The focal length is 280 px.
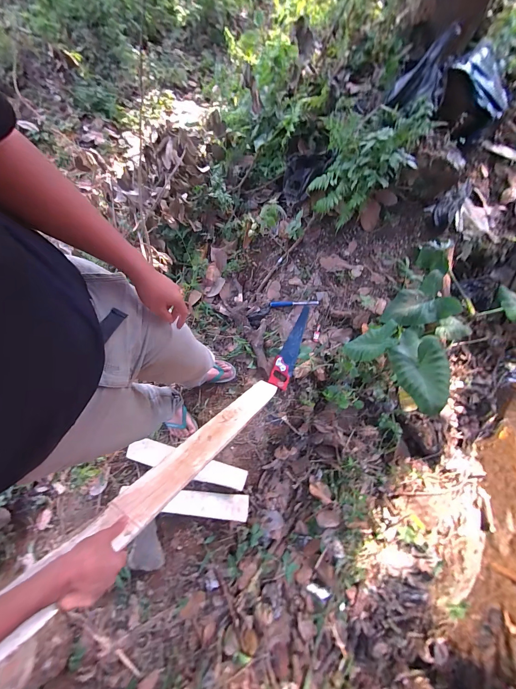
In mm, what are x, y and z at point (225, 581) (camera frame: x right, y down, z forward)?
(-128, 935, 1112)

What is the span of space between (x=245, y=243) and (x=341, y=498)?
129.9cm

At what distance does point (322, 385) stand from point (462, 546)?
3.076 feet

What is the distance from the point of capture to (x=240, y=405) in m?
1.003

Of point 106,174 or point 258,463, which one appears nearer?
point 258,463

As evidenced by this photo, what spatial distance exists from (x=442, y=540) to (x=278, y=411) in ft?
2.991

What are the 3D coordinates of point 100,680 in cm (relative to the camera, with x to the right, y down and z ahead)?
(-50.6, 107.8, 90.4)

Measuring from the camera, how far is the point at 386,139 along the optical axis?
1.087 meters

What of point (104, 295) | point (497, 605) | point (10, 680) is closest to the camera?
point (104, 295)

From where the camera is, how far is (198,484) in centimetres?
114.1

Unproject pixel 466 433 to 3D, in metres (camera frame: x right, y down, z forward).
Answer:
(1.043, 0.444, 1.410)

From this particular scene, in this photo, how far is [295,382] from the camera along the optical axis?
129.2 centimetres

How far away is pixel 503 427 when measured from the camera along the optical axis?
4.982 ft

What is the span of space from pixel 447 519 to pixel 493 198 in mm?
1525

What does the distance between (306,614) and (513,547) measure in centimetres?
108.6

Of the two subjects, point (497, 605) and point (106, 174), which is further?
point (106, 174)

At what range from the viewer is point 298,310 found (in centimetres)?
134.9

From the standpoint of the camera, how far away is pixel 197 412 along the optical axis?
1.238 m

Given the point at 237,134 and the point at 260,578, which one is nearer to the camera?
the point at 260,578

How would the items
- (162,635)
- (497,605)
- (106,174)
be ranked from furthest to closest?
(106,174) → (497,605) → (162,635)

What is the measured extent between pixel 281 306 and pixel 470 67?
1201 millimetres

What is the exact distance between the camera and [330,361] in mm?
1267

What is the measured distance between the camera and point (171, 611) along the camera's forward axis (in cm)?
103.4
